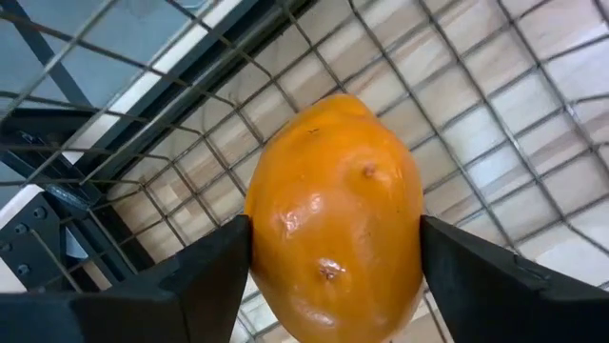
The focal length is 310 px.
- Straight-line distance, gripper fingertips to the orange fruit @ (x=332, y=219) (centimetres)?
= 2.4
